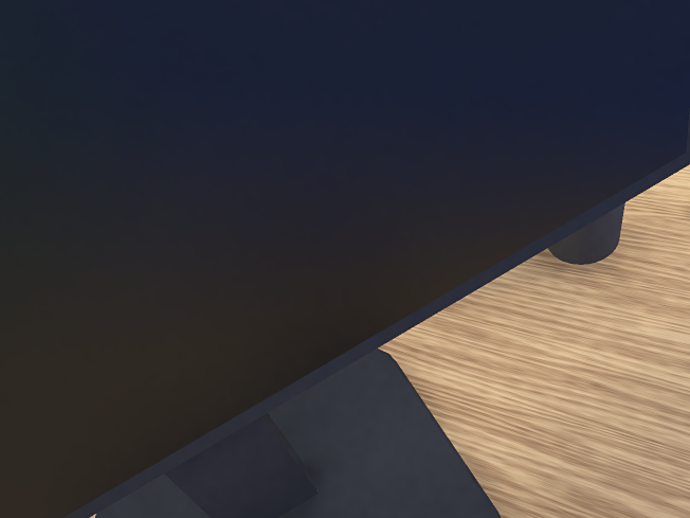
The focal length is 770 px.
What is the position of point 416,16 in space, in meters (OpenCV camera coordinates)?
(0.024, -0.083, 0.264)

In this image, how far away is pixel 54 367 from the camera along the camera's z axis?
0.290m

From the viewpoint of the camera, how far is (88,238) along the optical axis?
0.857 feet

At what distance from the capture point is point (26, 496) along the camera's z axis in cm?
32.8

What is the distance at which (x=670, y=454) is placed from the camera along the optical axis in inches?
16.59

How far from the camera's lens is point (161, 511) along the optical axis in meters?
0.474

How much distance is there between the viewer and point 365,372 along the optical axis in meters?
0.497

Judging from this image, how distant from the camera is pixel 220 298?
0.306 m

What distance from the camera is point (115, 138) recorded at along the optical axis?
243 mm

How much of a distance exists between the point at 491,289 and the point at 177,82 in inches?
13.00

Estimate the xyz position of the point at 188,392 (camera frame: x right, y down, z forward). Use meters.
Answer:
(-0.068, 0.058, 0.332)

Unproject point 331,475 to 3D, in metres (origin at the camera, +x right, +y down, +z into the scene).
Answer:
(-0.008, 0.129, 0.458)

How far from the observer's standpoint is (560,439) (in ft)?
1.457

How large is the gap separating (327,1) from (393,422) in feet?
0.950

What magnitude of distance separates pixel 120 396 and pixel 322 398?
0.197 metres
